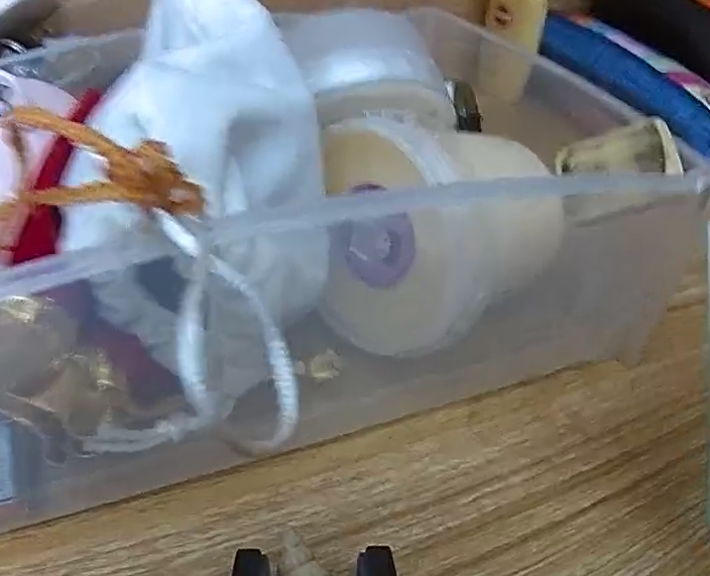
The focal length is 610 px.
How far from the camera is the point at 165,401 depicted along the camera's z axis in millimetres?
118

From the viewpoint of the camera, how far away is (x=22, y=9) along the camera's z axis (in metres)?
0.226

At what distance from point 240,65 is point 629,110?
0.416 ft

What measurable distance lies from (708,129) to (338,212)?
27.5 cm

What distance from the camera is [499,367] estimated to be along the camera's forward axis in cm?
16.6

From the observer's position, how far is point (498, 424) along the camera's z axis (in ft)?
0.566

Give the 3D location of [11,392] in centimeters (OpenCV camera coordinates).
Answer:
(-6.4, 1.7, 9.9)

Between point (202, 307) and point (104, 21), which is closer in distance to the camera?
point (202, 307)

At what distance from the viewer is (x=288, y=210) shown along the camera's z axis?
0.100 metres

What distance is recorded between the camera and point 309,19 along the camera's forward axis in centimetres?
16.6

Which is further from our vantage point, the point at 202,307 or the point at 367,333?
the point at 367,333

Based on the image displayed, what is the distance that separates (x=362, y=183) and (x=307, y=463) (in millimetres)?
74

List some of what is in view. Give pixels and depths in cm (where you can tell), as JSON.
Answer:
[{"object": "clear plastic bin", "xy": [158, 367]}, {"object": "white drawstring pouch", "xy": [209, 109], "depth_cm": 11.4}]

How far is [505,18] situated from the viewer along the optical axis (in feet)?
1.220

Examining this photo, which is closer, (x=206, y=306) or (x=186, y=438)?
(x=206, y=306)

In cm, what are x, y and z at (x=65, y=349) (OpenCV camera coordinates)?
(-5.1, 0.9, 9.9)

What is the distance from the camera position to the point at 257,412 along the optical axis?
128 mm
